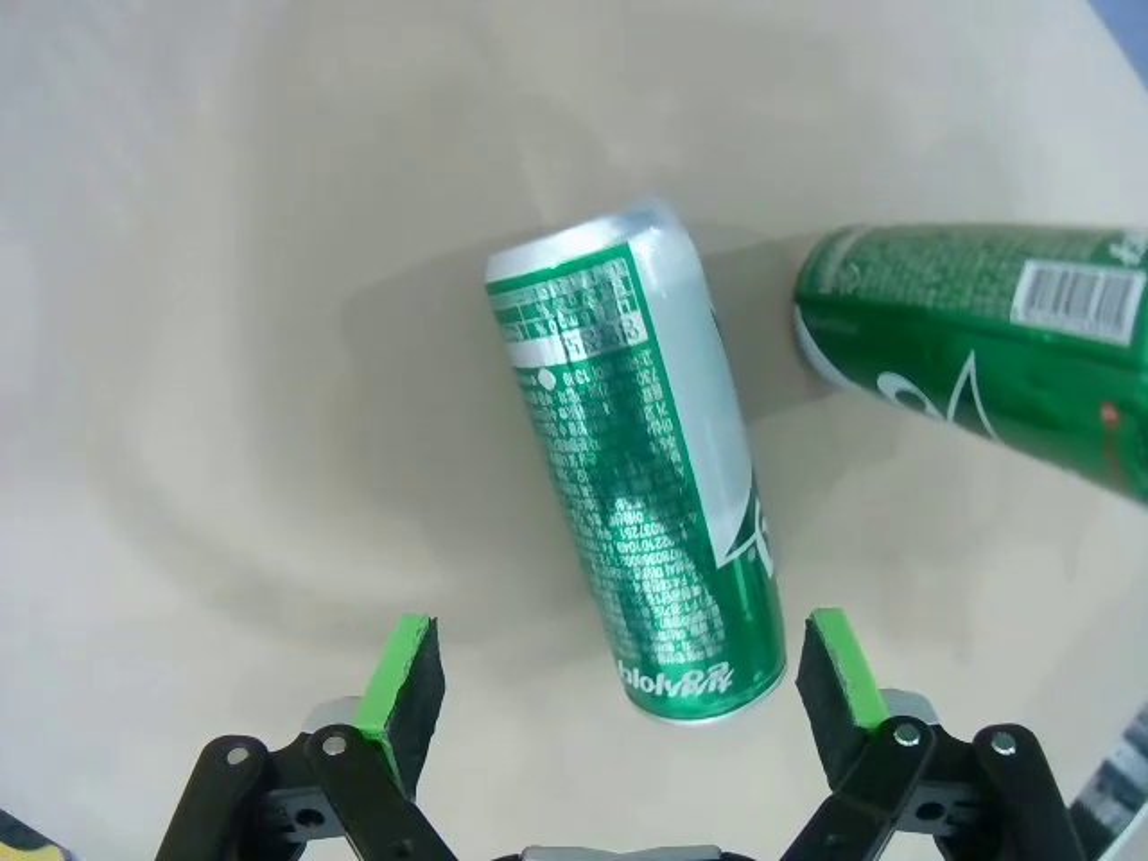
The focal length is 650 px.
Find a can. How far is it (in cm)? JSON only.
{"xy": [603, 309], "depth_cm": 13.3}
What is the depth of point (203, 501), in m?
0.175
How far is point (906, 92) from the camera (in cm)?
18.1
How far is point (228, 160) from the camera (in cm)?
15.2
